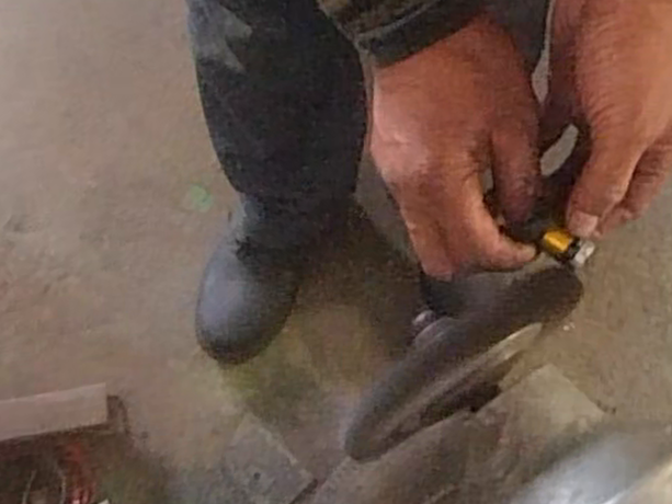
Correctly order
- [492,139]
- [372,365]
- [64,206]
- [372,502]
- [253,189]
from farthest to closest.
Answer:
[64,206] → [372,365] → [253,189] → [372,502] → [492,139]

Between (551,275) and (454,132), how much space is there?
0.299 feet

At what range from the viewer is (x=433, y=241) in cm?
40.0

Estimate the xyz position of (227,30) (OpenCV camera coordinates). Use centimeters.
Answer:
(-8.5, -17.1, 67.3)

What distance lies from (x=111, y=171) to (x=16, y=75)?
203 mm

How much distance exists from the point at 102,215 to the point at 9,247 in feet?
0.416

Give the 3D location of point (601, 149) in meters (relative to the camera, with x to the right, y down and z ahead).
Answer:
(0.121, -0.045, 0.372)

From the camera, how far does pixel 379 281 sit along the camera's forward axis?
1.015 metres

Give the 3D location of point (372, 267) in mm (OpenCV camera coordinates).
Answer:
(47, 24, 1019)

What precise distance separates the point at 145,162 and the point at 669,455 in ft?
2.971

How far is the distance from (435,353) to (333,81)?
1.776 ft

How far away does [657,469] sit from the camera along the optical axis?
329 mm

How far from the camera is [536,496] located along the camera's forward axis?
344 millimetres

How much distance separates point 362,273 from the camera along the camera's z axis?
3.341 ft

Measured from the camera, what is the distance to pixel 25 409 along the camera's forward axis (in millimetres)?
917

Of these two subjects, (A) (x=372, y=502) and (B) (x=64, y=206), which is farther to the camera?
(B) (x=64, y=206)

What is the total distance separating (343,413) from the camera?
96.4 centimetres

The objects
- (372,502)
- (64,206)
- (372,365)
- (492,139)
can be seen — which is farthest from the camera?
(64,206)

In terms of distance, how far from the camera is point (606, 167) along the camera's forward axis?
14.70 inches

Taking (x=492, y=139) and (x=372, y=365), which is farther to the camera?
(x=372, y=365)

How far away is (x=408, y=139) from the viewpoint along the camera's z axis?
383mm

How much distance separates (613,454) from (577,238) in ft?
0.369

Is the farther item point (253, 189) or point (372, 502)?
point (253, 189)
